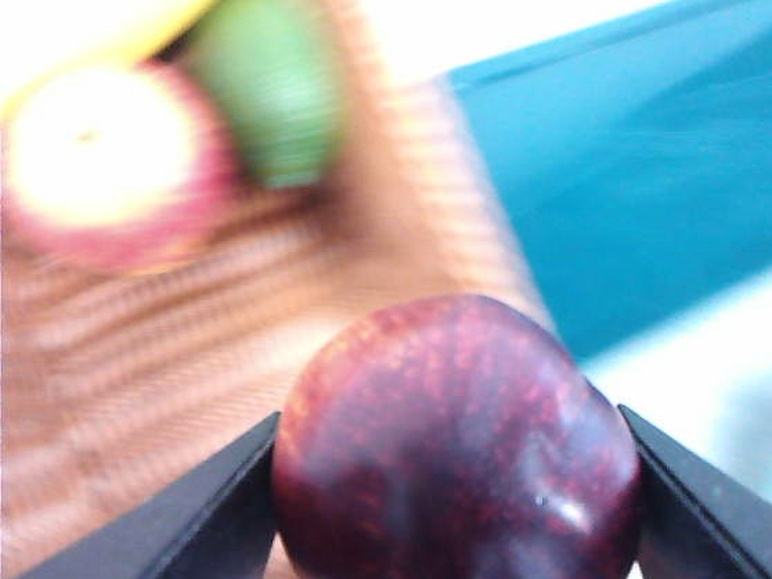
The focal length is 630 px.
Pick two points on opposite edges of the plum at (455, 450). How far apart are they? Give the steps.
True span ≈ 5.7 cm
Endpoints: (273, 450), (635, 450)
Span in pixels = 635 − 273 = 362 px
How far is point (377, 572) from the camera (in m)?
0.09
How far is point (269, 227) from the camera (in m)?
0.27
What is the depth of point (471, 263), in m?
0.23
